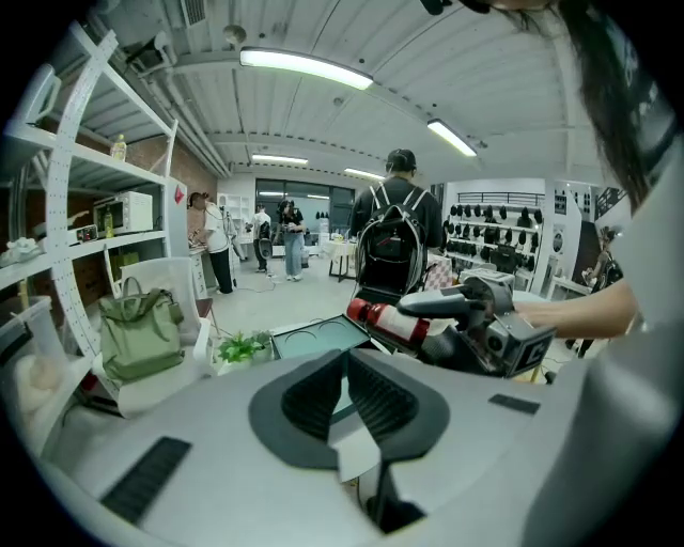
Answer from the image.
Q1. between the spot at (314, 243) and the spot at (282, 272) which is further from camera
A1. spot at (314, 243)

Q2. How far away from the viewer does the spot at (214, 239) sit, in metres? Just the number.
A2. 1.88

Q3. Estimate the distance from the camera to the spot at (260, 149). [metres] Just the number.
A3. 2.87

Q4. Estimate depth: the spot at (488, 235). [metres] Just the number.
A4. 2.52

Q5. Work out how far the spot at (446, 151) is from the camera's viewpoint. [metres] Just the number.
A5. 2.49

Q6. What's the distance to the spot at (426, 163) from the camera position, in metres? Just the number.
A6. 3.32

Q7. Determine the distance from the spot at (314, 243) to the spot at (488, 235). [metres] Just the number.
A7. 4.74

